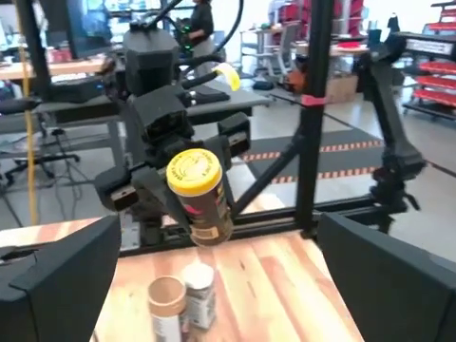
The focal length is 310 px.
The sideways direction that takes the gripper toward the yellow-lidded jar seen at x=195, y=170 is left.
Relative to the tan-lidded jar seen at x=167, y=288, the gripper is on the right.
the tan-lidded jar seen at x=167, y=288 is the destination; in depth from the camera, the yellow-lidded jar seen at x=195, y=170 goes farther
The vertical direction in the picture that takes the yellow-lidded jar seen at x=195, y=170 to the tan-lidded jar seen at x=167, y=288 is down.
